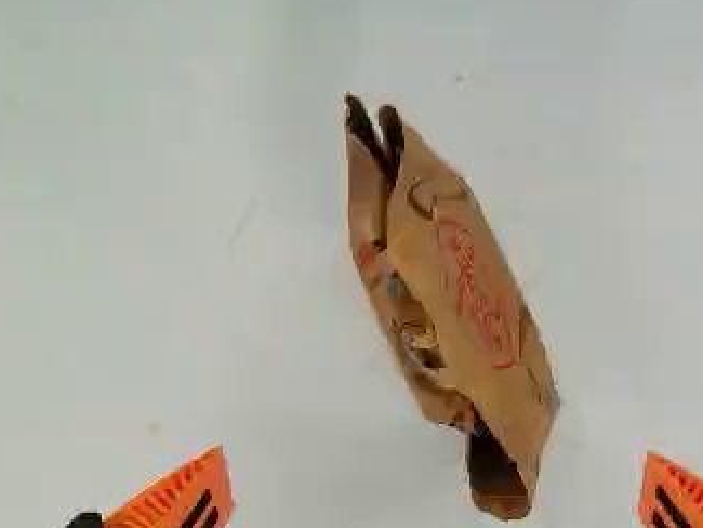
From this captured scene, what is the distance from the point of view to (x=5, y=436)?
0.79 m

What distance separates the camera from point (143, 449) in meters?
0.77

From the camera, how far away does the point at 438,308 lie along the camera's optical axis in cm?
44.5

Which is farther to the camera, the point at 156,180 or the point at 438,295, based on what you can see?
the point at 156,180

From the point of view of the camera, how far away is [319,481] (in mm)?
723

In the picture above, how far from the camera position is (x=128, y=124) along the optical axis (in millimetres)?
838

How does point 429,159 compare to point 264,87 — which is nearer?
point 429,159

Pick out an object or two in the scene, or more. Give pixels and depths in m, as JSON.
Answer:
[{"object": "brown paper bag", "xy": [455, 301], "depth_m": 0.472}]

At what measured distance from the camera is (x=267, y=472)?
73.6 centimetres

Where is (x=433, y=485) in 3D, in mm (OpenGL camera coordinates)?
(113, -316, -698)

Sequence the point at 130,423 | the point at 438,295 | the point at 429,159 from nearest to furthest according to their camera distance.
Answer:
the point at 438,295, the point at 429,159, the point at 130,423

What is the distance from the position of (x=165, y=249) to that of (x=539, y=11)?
0.64 metres

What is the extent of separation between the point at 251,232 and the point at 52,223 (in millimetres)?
279

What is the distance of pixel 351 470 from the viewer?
2.358 ft

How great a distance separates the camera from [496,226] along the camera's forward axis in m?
0.75

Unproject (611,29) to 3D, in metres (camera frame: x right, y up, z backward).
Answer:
(0.378, 0.341, -0.771)

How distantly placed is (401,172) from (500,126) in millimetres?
388

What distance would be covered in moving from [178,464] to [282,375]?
0.20 m
